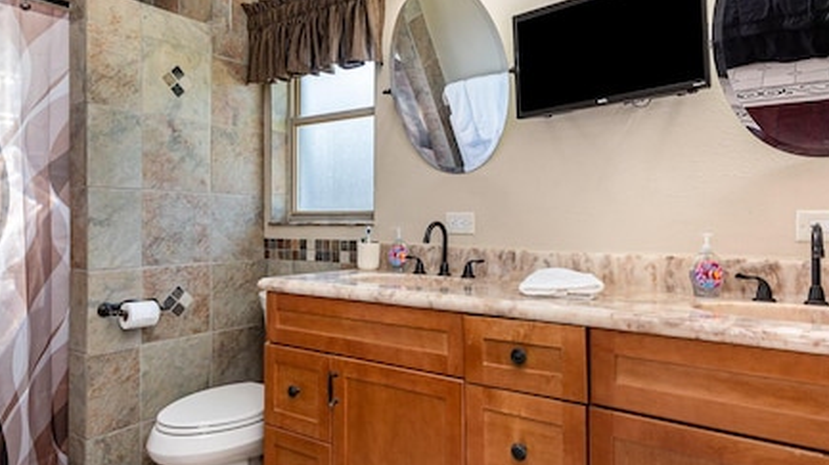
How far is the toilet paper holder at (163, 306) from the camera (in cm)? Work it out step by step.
Edges: (97, 309), (185, 306)
Actual size ≈ 37.5 cm
Size in the image = sqrt((185 - 97)^2 + (309 - 306)^2) = 88 px
Focal length ≈ 560 px
Distance from the camera = focal length * actual size / size in the image = 560 * 37.5 / 88 = 238.6 cm
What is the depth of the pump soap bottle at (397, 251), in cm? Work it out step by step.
Edges: (397, 227), (397, 270)
Actual size ≈ 18.2 cm
Size in the image = 270 - 227 = 43 px
Distance from the camera = focal length * actual size / size in the image = 560 * 18.2 / 43 = 237.0 cm
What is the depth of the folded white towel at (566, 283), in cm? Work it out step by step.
Edges: (518, 284), (604, 284)
Actual size ≈ 24.9 cm
Size in the image = 604 - 518 = 86 px
Distance from the camera = focal length * actual size / size in the image = 560 * 24.9 / 86 = 162.1 cm
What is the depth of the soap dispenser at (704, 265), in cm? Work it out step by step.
Edges: (706, 233), (706, 297)
Actual size ≈ 18.3 cm
Size in the image = 297 - 233 = 64 px
Distance from the camera = focal length * actual size / size in the image = 560 * 18.3 / 64 = 160.1 cm
